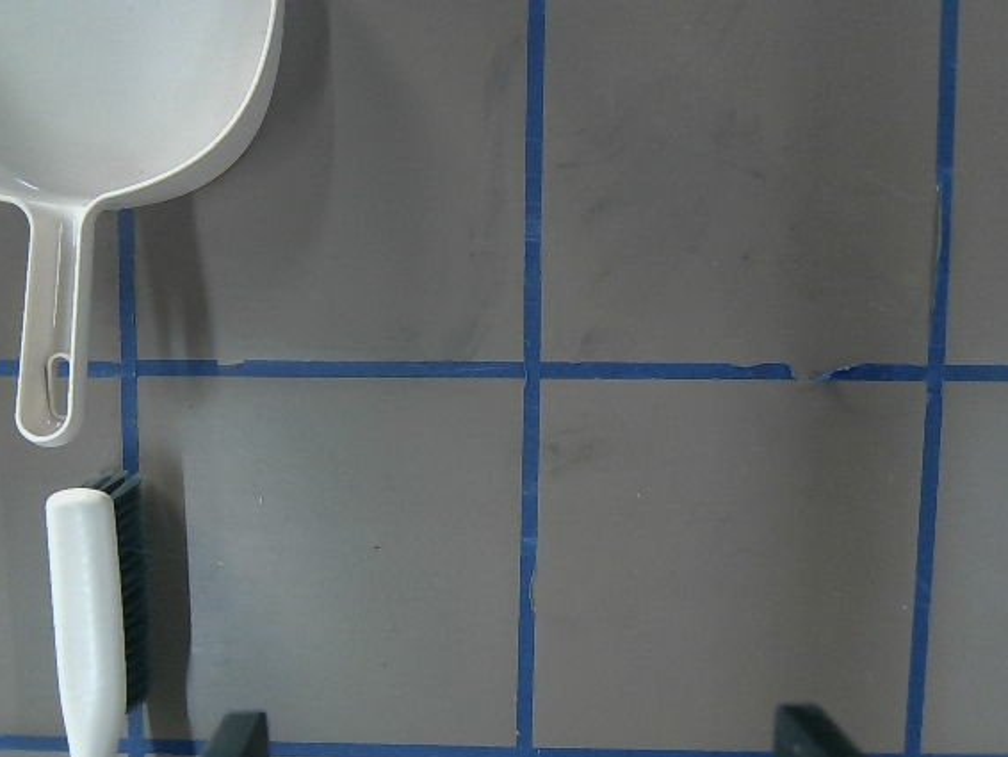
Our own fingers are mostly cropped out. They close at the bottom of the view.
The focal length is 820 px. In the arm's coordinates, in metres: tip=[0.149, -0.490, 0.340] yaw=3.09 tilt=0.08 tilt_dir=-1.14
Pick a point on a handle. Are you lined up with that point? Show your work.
Handle: pixel (57, 280)
Where the gripper would land: (500, 511)
Offset right in the picture ≈ -0.230 m
Offset up in the picture ≈ 0.134 m
Picture right, in the arm's axes = (cos(yaw), sin(yaw)) = (cos(3.09), sin(3.09)) = (-0.999, 0.052)
Picture up, in the arm's axes = (-sin(yaw), cos(yaw)) = (-0.052, -0.999)
Move = offset right × picture right + offset up × picture up = -0.230 × (-0.999, 0.052) + 0.134 × (-0.052, -0.999) = (0.223, -0.146) m
Goal = tip + move = (0.149, -0.490) + (0.223, -0.146) = (0.372, -0.636) m
Length of the move = √(0.223² + (-0.146)²) = 0.267 m
Lined up (within 0.02 m)? 0.267 ≥ 0.02, so no
